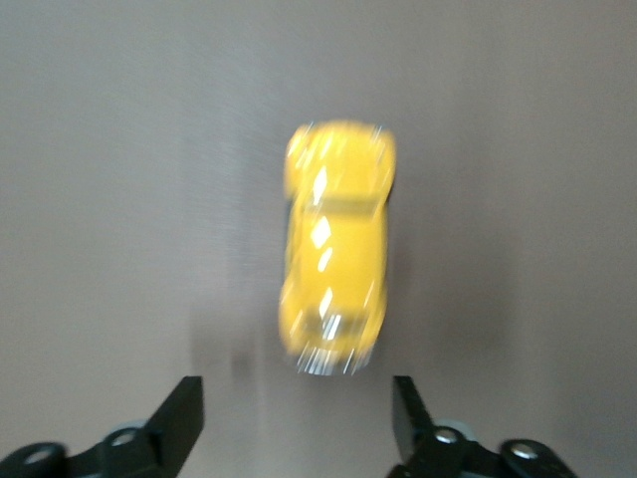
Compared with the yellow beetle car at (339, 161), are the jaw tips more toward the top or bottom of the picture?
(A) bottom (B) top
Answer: (A) bottom
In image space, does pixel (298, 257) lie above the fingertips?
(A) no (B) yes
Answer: (B) yes
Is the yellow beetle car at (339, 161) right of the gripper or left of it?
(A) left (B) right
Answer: (B) right
